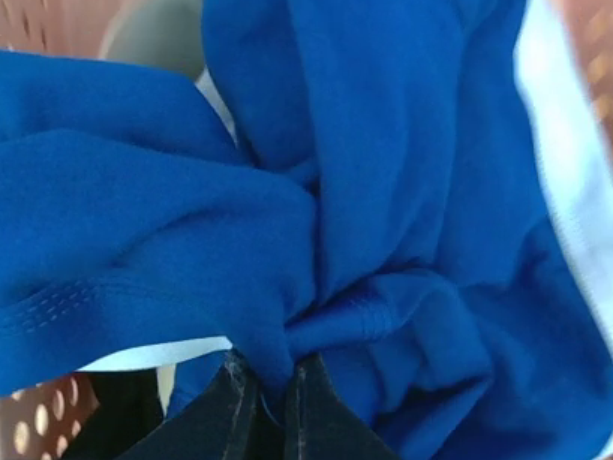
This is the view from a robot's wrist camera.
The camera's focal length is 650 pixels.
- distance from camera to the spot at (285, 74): 14.0 cm
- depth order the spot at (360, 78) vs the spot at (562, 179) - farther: the spot at (562, 179)
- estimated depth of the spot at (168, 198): 11.5 cm
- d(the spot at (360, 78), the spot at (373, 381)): 6.3 cm
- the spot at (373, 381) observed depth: 13.5 cm
